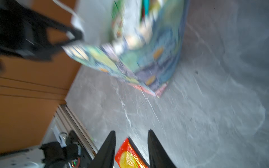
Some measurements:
fingertip distance (the sachet seen at [128, 157]) (cm) = 28.5
